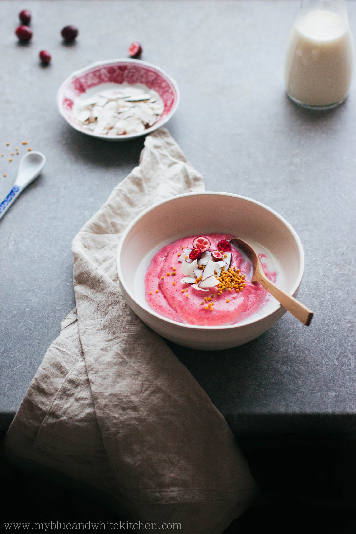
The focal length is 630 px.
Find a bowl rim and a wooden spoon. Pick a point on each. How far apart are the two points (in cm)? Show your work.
Bowl rim: at (202, 325), depth ≈ 50.4 cm
Wooden spoon: at (273, 287), depth ≈ 49.7 cm
Offset in the image plane ≈ 6.3 cm
Depth offset = 50.4 - 49.7 = 0.7 cm
Distance = sqrt(offset in the image plane^2 + depth offset^2) = sqrt(6.3^2 + 0.7^2) = 6.3 cm
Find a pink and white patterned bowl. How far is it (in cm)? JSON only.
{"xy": [118, 76], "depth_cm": 82.3}
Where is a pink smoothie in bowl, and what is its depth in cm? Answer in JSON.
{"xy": [204, 281], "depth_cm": 53.2}
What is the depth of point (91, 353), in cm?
52.7
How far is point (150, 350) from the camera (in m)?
0.523
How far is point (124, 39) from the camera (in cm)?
92.5
